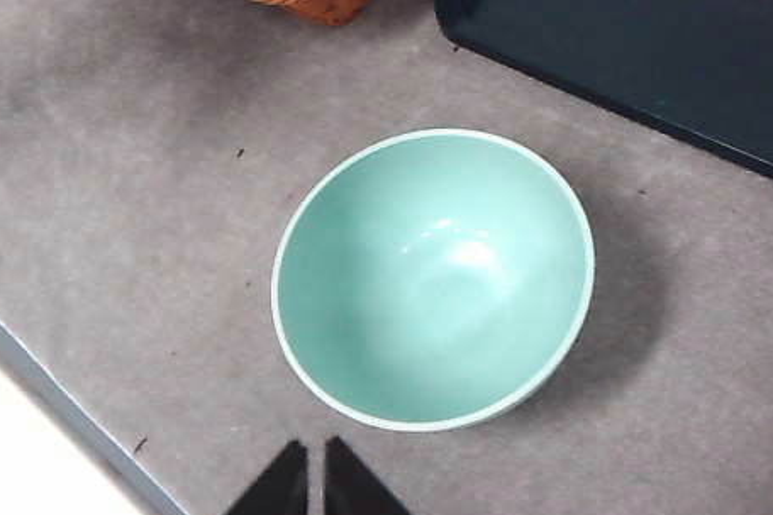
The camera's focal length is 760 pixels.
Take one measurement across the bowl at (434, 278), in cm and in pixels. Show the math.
True size ≈ 11.8 cm
Edge pixels: (273, 280), (592, 280)
Size in pixels = 592 - 273 = 319 px
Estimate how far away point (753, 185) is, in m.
0.304
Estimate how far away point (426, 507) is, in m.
0.304
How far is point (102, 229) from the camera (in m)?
0.419
